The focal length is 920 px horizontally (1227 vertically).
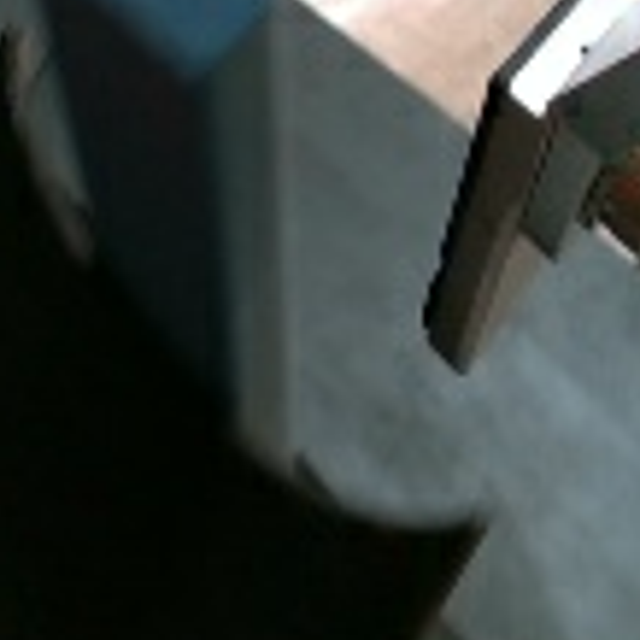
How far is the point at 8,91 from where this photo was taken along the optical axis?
0.588 ft

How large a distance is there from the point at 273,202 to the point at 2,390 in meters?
0.070

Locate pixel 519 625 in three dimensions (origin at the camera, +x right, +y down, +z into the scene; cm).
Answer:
(7.4, 8.7, 36.7)

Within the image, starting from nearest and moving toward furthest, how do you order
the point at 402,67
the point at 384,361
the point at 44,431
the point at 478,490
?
the point at 44,431 < the point at 478,490 < the point at 384,361 < the point at 402,67

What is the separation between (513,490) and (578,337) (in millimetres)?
81

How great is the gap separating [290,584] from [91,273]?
0.057m

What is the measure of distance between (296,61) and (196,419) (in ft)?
1.307

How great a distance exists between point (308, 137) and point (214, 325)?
365 millimetres

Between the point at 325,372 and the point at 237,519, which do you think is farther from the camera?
the point at 325,372

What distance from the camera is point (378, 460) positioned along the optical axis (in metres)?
0.396

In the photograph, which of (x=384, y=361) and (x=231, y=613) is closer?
(x=231, y=613)

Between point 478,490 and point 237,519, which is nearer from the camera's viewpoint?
point 237,519

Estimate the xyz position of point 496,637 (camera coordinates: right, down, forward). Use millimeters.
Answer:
(65, 89, 363)

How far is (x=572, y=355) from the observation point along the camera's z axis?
1.457 feet

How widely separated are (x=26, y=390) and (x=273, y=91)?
0.252 feet

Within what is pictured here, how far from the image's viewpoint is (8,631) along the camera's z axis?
166mm

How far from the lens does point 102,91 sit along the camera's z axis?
0.127 metres

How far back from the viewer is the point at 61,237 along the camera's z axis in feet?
0.558

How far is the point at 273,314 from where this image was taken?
5.93 inches

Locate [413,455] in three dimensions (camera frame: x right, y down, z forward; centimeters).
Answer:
(3.8, 4.2, 40.1)

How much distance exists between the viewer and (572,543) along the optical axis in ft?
1.277

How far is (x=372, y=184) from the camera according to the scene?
48.6 centimetres

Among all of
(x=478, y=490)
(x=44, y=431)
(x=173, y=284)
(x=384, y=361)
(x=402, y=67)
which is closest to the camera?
(x=173, y=284)
